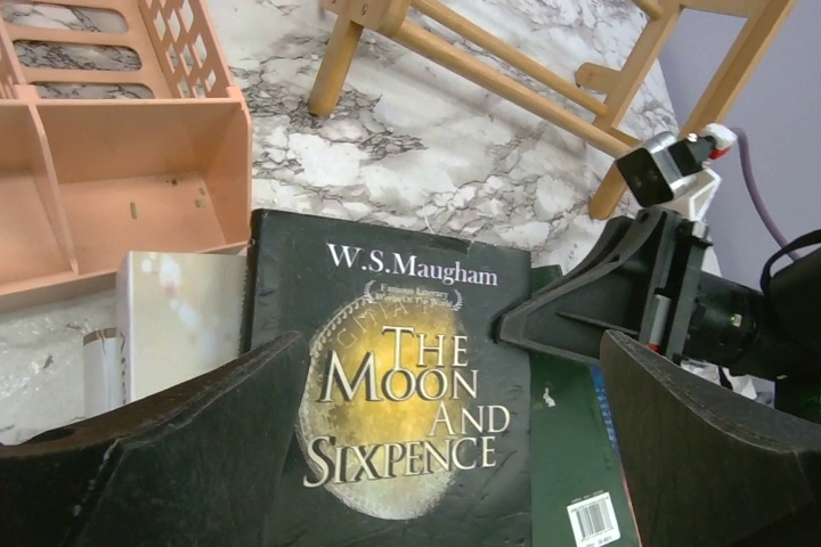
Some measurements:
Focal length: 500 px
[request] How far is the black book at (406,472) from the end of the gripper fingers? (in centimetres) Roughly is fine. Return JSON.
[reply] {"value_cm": 12}
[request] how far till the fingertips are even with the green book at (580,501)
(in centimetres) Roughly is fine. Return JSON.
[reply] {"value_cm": 2}
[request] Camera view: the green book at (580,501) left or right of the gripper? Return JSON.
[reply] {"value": "right"}
